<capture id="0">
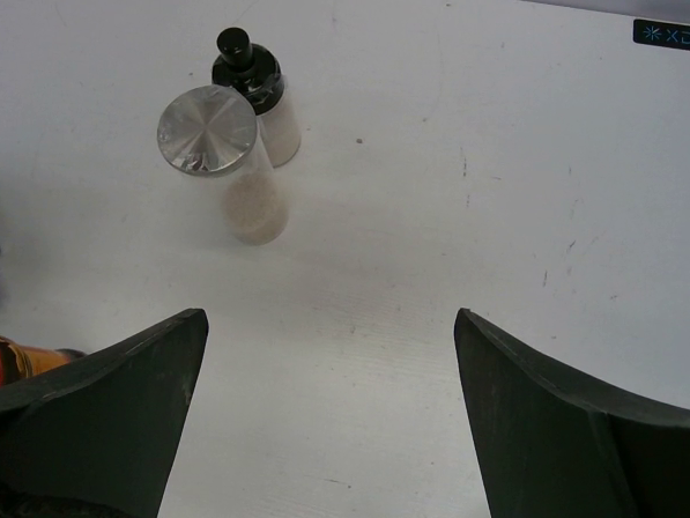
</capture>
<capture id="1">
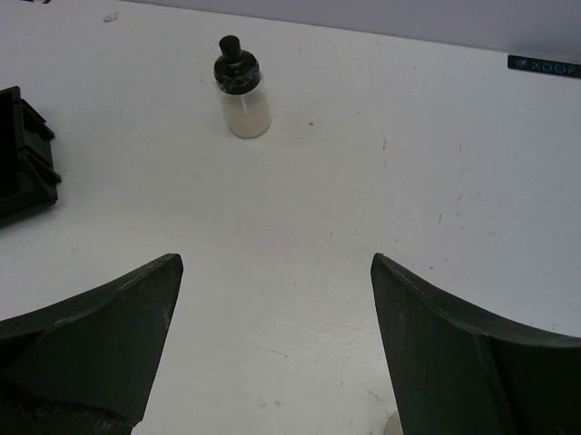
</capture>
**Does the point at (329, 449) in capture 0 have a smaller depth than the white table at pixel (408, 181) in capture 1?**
Yes

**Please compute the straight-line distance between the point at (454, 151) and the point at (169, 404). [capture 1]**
485 mm

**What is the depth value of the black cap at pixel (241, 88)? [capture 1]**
445 mm

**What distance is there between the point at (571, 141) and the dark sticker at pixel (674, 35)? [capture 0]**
188 mm

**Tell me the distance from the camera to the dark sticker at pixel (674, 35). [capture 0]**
503 mm

